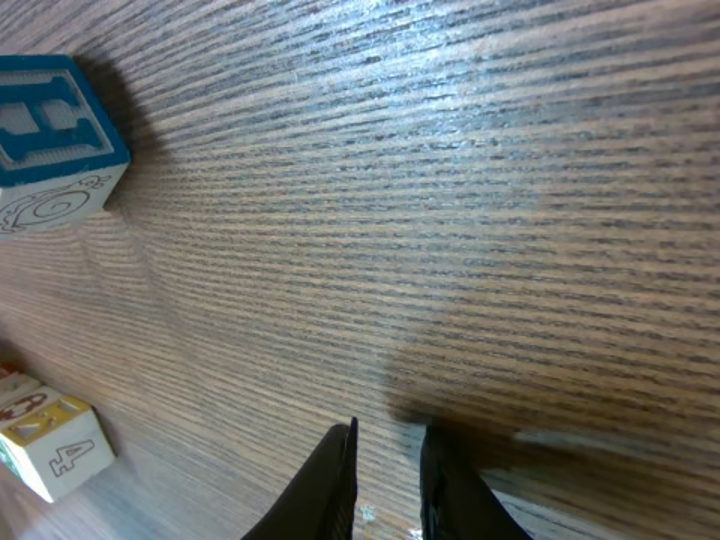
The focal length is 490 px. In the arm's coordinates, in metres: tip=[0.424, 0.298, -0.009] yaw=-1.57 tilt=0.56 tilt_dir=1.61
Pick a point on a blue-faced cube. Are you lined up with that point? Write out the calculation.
Blue-faced cube: pixel (17, 140)
Where the gripper would land: (407, 427)
Offset right in the picture ≈ -0.086 m
Offset up in the picture ≈ 0.052 m
Picture right, in the arm's axes = (cos(yaw), sin(yaw)) = (cos(-1.57), sin(-1.57)) = (0.001, -1.000)
Picture up, in the arm's axes = (-sin(yaw), cos(yaw)) = (1.000, 0.001)
Move = offset right × picture right + offset up × picture up = -0.086 × (0.001, -1.000) + 0.052 × (1.000, 0.001) = (0.052, 0.086) m
Target = tip + move = (0.424, 0.298) + (0.052, 0.086) = (0.476, 0.384) m
Length of the move = √(0.052² + 0.086²) = 0.100 m
Lined up (within 0.02 m)? 0.100 ≥ 0.02, so no
